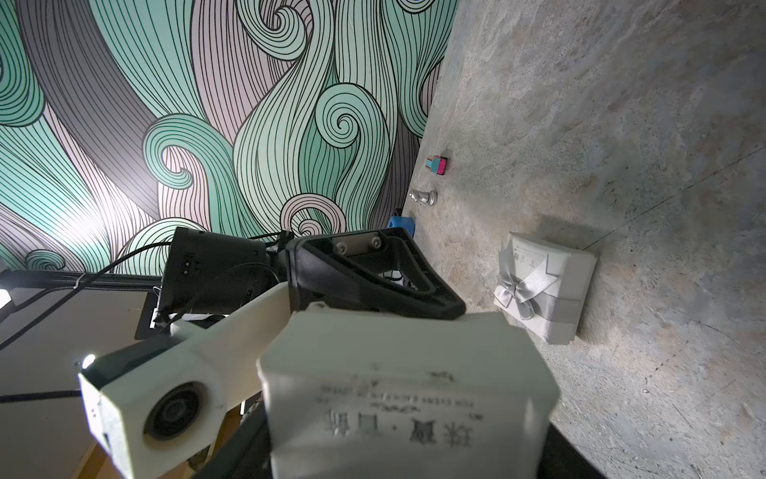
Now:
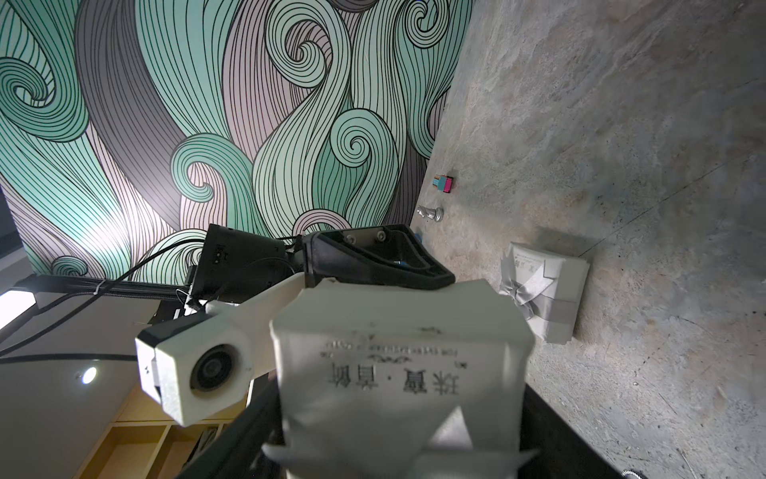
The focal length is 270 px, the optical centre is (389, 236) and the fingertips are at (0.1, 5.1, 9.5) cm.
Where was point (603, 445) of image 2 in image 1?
[607, 452]
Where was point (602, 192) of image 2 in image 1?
[613, 178]
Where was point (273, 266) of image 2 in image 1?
[254, 272]
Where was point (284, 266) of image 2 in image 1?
[266, 272]
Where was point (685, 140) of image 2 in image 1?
[717, 117]
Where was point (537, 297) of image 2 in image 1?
[539, 295]
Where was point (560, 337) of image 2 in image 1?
[563, 337]
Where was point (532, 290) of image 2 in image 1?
[533, 287]
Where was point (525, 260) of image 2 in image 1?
[526, 253]
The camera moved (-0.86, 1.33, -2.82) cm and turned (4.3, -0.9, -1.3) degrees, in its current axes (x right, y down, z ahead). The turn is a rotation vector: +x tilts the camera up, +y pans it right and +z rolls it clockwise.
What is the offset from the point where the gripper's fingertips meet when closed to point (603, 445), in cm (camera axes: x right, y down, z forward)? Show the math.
Same point in image 1: (607, 452)
Lens distortion: small
Without the rotation = (607, 452) rotated by (-4.3, 0.9, 1.3) degrees = (624, 496)
Disparity in y = 496 - 445 = 51 px
Pixels from centre = 496 - 236 = 260 px
Depth = (focal length * move down - pixels from centre * move ahead) / disparity = (270 * 1.33 - 260 * (-2.82)) / 51 = (359.1 - (-733.2)) / 51 = 1092.3 / 51 = 21.4 cm
Right of the camera ~ 17.0 cm
Down from the camera ~ 15.5 cm
Offset = (right, down, depth) - fingertips = (17.0, 15.5, 21.4) - (0.1, 5.1, 9.5) = (16.9, 10.4, 11.9) cm
Between the fingers? no
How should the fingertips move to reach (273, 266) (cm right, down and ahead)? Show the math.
Same point in image 1: (254, 272)
Lens distortion: small
Without the rotation = (254, 272) rotated by (-4.3, 0.9, 1.3) degrees = (257, 289)
Disparity in y = 289 - 266 = 23 px
Pixels from centre = 289 - 236 = 53 px
Depth = (focal length * move down - pixels from centre * move ahead) / disparity = (270 * 1.33 - 53 * (-2.82)) / 23 = (359.1 - (-149.46)) / 23 = 508.56 / 23 = 22.1 cm
Right of the camera ~ -9.5 cm
Down from the camera ~ 2.2 cm
Offset = (right, down, depth) - fingertips = (-9.5, 2.2, 22.1) - (0.1, 5.1, 9.5) = (-9.6, -2.9, 12.6) cm
Between the fingers? no
